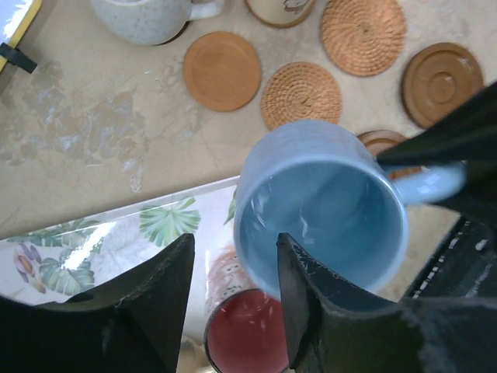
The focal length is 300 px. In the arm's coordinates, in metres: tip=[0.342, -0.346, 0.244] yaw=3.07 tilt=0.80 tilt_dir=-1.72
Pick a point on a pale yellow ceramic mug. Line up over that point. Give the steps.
Pale yellow ceramic mug: at (278, 13)
Where the gripper would land: (234, 235)
Offset right in the image: about 0.052 m
Offset up in the image: about 0.206 m
Image right, in the arm's axes = (cos(yaw), sin(yaw)) = (cos(3.07), sin(3.07)) = (-0.997, 0.072)
Image up, in the arm's axes = (-sin(yaw), cos(yaw)) = (-0.072, -0.997)
Move = offset right * image right + offset up * image up = 0.052 * (-0.997, 0.072) + 0.206 * (-0.072, -0.997) = (-0.067, -0.202) m
Target = tip + move = (0.342, -0.346) + (-0.067, -0.202) = (0.275, -0.548) m
Length of the move = sqrt((-0.067)^2 + (-0.202)^2) = 0.213 m
Lined up to begin with (within 0.02 m)? 0.213 >= 0.02, so no
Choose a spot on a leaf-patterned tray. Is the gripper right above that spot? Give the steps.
Leaf-patterned tray: at (52, 263)
Where the gripper would land: (234, 235)
Offset right in the image: about -0.205 m
Offset up in the image: about -0.070 m
Image right, in the arm's axes = (cos(yaw), sin(yaw)) = (cos(3.07), sin(3.07)) = (-0.997, 0.072)
Image up, in the arm's axes = (-sin(yaw), cos(yaw)) = (-0.072, -0.997)
Move = offset right * image right + offset up * image up = -0.205 * (-0.997, 0.072) + (-0.070) * (-0.072, -0.997) = (0.209, 0.055) m
Target = tip + move = (0.342, -0.346) + (0.209, 0.055) = (0.551, -0.291) m
Length of the move = sqrt(0.209^2 + 0.055^2) = 0.216 m
Lined up (within 0.02 m)? 0.216 >= 0.02, so no
